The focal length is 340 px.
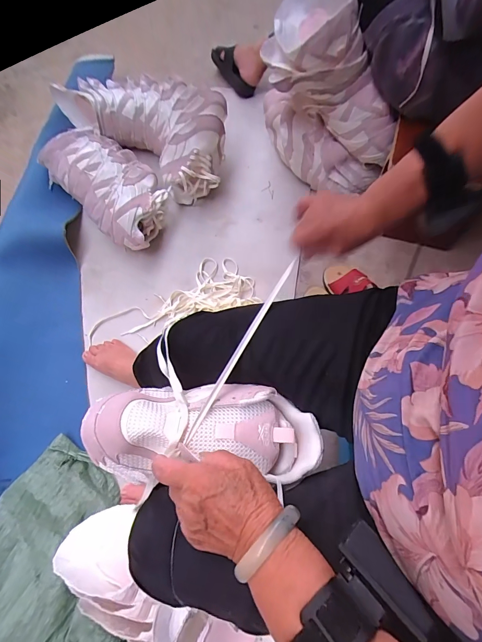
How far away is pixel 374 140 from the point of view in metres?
0.746

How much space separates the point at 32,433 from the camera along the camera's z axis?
748 millimetres

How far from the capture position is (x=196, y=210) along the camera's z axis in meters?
0.893

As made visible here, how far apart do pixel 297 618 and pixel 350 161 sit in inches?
33.19

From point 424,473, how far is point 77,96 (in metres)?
1.070

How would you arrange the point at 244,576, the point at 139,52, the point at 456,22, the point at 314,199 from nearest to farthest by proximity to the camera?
the point at 244,576
the point at 314,199
the point at 456,22
the point at 139,52

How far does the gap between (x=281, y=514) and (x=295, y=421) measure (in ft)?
0.466

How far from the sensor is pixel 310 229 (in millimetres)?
397

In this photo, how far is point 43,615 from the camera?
56.4 centimetres

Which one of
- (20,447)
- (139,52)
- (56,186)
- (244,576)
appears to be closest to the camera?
(244,576)

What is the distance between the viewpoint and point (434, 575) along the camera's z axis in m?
0.248

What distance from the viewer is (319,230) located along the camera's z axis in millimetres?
394

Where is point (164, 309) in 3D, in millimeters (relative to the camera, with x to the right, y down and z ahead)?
(-184, -28, 808)

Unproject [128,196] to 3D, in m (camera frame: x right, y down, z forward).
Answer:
(-0.258, -0.287, 0.772)

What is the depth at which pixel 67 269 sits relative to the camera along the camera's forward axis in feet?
2.650

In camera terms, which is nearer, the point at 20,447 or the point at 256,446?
the point at 256,446

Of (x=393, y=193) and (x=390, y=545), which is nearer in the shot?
(x=390, y=545)

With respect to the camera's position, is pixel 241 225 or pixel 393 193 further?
pixel 241 225

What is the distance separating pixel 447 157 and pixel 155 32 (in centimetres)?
108.5

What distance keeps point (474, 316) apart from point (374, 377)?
0.138 meters

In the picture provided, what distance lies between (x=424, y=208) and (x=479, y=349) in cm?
21.7

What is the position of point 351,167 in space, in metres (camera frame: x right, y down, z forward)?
(0.266, -0.369, 0.807)

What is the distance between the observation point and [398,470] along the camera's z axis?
274mm
